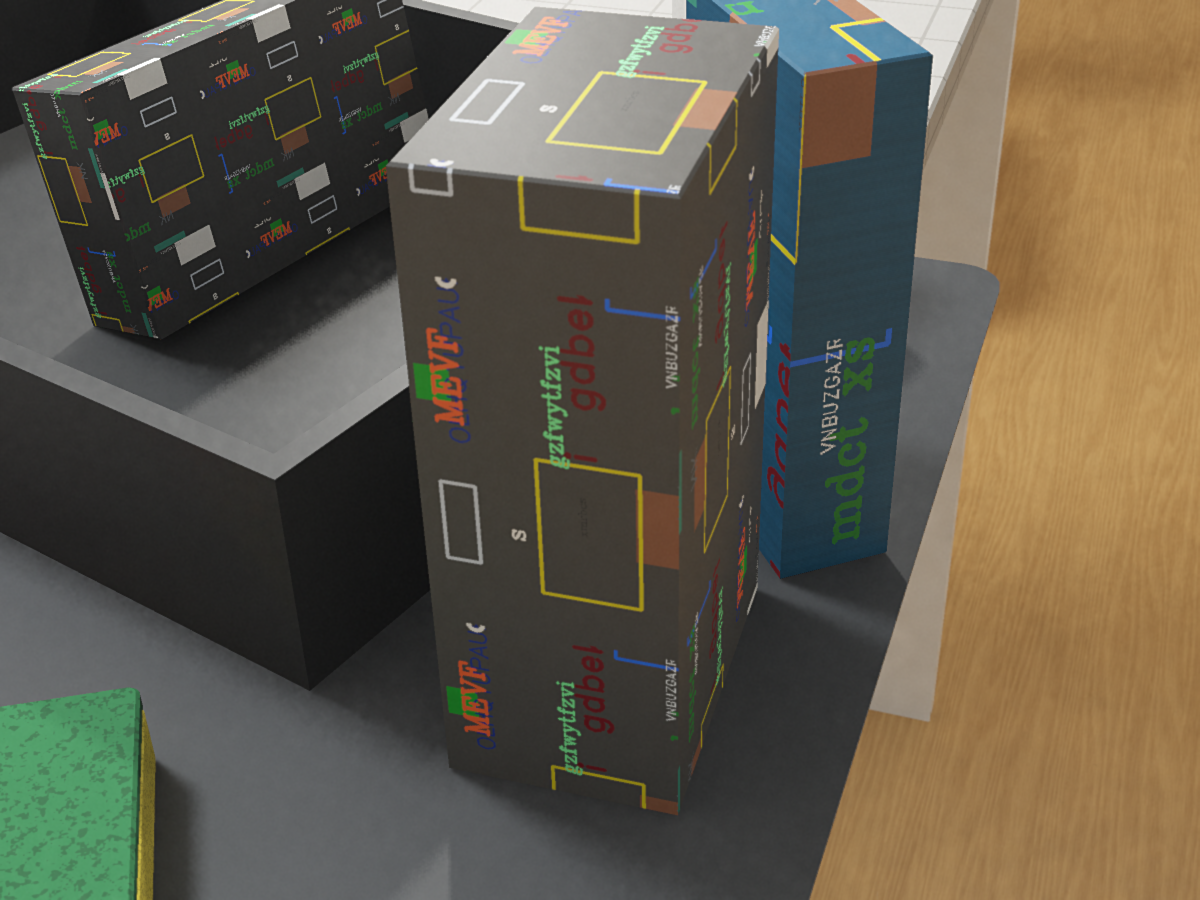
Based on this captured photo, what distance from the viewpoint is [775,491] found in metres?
0.504

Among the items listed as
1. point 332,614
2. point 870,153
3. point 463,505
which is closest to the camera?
point 463,505

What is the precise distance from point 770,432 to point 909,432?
10.2cm

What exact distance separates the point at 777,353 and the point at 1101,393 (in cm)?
141.4

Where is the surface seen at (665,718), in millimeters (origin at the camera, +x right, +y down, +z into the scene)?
(16, 67, 418)

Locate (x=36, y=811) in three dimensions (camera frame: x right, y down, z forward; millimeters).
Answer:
(-138, 89, 409)

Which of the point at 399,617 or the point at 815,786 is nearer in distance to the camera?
the point at 815,786

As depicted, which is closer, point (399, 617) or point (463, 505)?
point (463, 505)

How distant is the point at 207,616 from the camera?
494 mm

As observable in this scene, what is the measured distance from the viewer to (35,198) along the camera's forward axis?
74.4 centimetres

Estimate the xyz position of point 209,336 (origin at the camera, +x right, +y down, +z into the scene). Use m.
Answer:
(-0.150, -0.044, 0.641)

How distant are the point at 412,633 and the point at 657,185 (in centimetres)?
20.6

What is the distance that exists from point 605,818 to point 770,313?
14.9 cm

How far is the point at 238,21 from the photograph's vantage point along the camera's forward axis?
63.6 cm

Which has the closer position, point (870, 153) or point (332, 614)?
point (870, 153)

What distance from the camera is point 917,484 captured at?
0.556 metres

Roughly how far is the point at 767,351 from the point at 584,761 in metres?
0.132

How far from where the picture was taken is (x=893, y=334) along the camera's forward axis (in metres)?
0.478

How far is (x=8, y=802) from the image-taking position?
412 millimetres

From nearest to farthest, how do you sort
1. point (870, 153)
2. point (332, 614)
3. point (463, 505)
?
point (463, 505)
point (870, 153)
point (332, 614)

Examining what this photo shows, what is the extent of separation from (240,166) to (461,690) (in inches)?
11.39

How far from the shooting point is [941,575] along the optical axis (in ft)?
4.301

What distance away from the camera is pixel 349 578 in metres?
0.479
